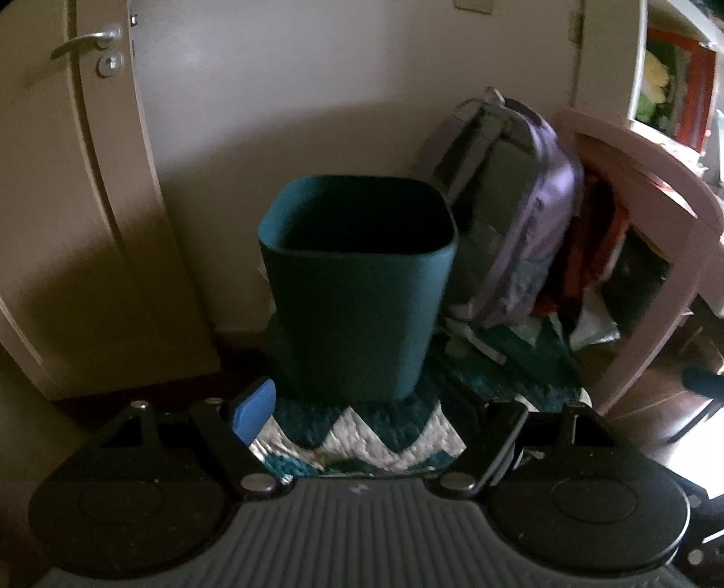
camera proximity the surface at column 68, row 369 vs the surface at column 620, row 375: surface at column 620, row 375
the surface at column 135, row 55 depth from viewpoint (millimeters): 420
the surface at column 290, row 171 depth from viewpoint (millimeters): 715
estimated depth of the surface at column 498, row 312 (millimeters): 582
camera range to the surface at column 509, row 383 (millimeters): 546
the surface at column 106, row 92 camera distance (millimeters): 426
